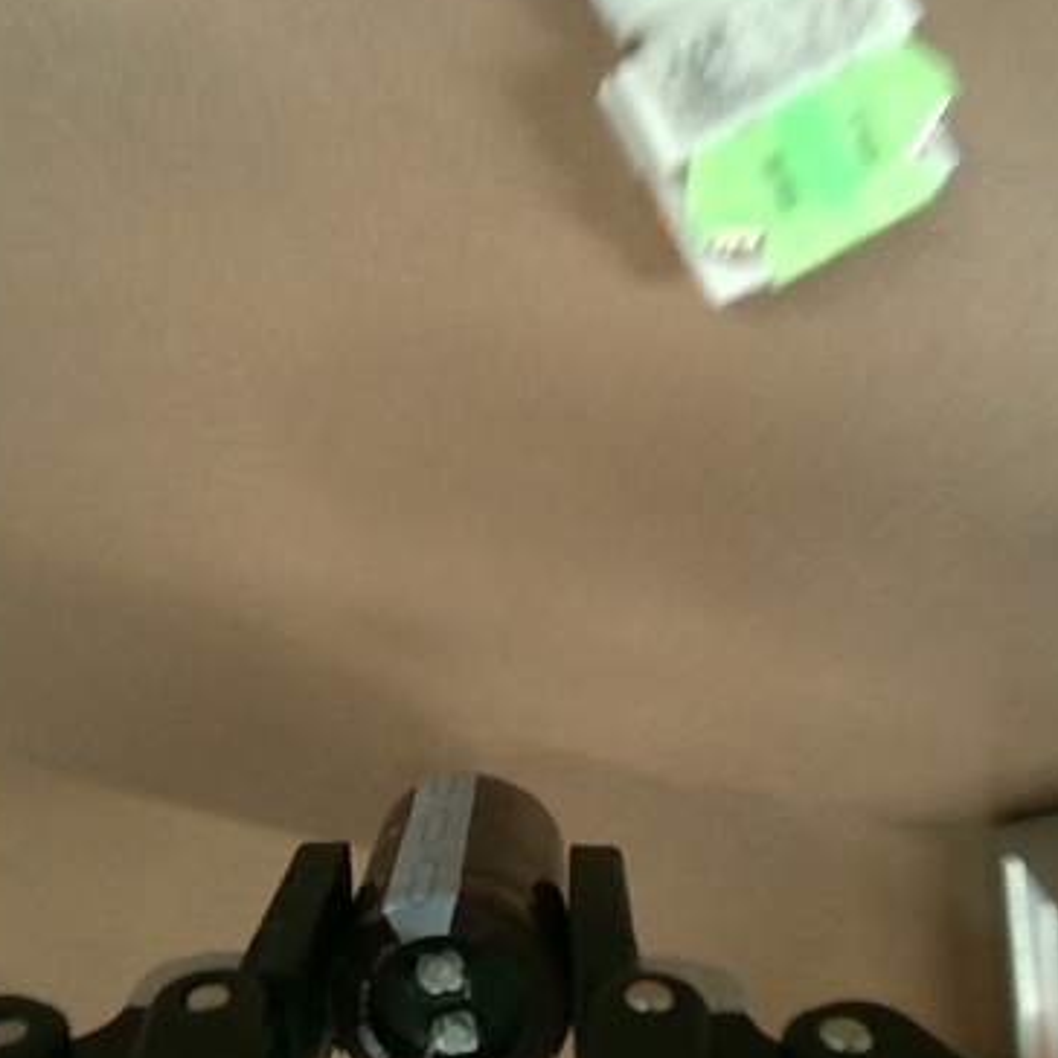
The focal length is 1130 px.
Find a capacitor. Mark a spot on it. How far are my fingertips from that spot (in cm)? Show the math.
Where the fingertips would meet: at (455, 953), depth ≈ 16.4 cm
Capacitor: at (454, 963), depth ≈ 13.6 cm
Ahead = object depth - fingertip depth = 13.6 - 16.4 = -2.8 cm
Right of the fingertips ≈ 0.2 cm
Down from the fingertips ≈ -1.0 cm
Total distance = sqrt(ahead^2 + right^2 + down^2) = sqrt((-2.8)^2 + 0.2^2 + (-1.0)^2) = 3.0 cm
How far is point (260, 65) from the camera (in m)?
0.163
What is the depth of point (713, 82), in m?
0.136
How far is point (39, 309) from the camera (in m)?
0.173
